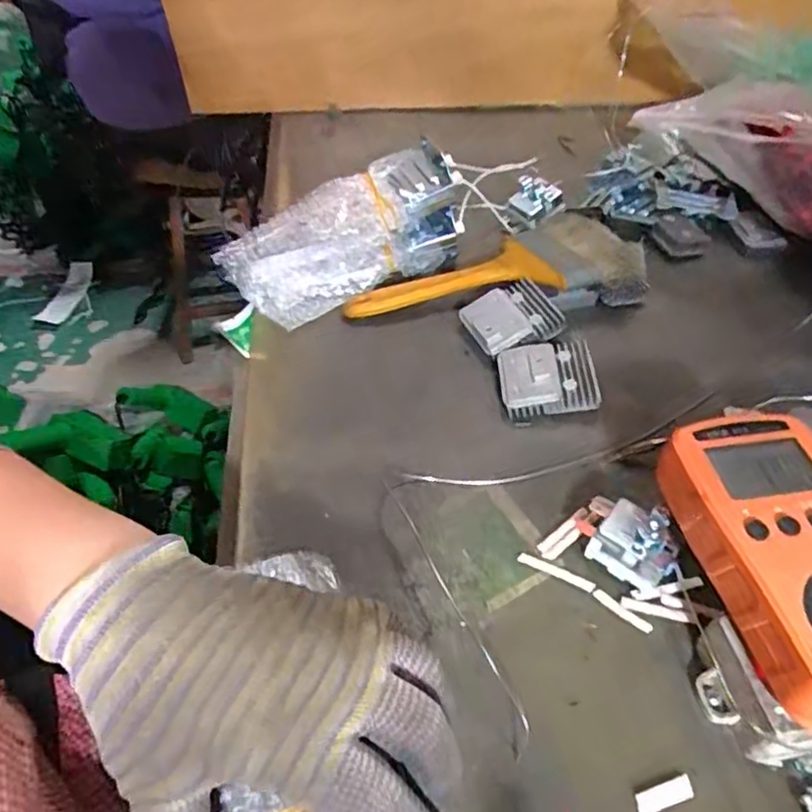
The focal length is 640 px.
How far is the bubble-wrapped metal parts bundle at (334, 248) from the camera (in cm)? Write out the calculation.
Opposite edges: (232, 284), (456, 184)
True size: about 17.5 cm
Size in the image = sqrt((456 - 232)^2 + (284 - 184)^2) = 245 px
Distance = focal length * true size / size in the image = 640 * 17.5 / 245 = 45.7 cm
